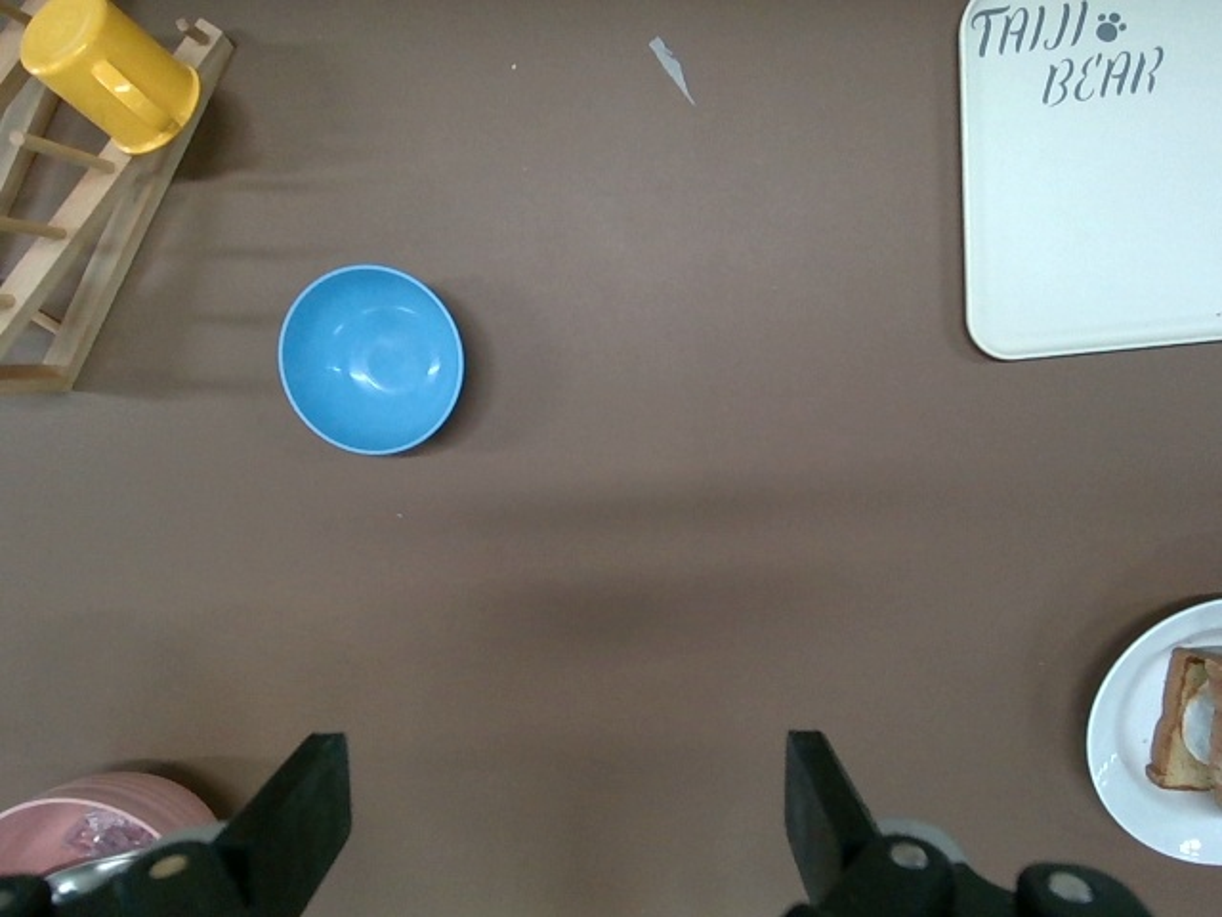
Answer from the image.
Suppose the planner mirrors the frame horizontally. Which side, right or left, holds the blue bowl at <371, 344>? Answer: right
Want the blue bowl at <371, 344> closer to the image centre? Push it from which side, right or left? Answer: left
Splitting the image down the middle, would the right piece hold less or more of the white plate at <1177, 822> than the left piece? Answer: more
